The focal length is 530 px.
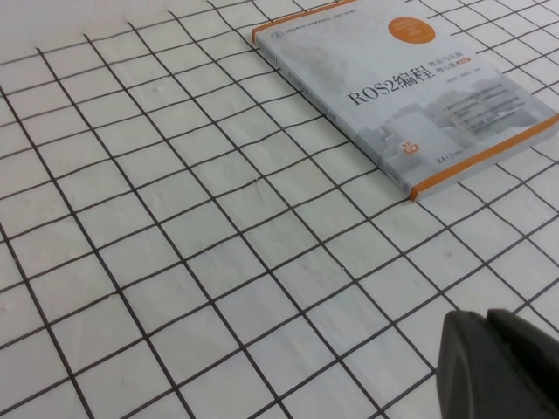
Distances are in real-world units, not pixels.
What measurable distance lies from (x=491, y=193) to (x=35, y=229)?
1.206ft

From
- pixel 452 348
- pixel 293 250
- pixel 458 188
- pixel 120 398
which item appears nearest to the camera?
pixel 452 348

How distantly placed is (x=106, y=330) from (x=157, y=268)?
2.21 inches

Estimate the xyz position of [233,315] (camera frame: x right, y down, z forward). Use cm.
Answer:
(-2.9, 6.7, 35.9)

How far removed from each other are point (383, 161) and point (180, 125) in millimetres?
184

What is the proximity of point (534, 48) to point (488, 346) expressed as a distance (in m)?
0.625

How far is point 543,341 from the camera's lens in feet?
0.310

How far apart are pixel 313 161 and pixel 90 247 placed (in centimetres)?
19.7

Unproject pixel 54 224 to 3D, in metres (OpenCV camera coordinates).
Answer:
(-0.164, 0.006, 0.394)

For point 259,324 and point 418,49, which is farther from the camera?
point 418,49

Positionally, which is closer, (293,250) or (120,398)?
(120,398)

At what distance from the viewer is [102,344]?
1.107ft

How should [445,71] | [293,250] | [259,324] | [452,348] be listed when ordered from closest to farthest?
[452,348] → [259,324] → [293,250] → [445,71]

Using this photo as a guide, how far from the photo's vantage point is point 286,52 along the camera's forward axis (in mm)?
542

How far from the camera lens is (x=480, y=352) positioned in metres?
0.091

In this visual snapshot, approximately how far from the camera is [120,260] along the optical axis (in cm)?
37.9

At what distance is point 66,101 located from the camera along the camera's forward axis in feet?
1.583

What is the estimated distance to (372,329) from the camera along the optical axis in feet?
1.185

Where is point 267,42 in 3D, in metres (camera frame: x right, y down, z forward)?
(-0.009, -0.182, 0.553)

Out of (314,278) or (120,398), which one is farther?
(314,278)

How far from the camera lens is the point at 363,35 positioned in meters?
0.570

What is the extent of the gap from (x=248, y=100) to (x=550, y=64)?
13.87 inches

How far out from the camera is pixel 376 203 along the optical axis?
1.427ft
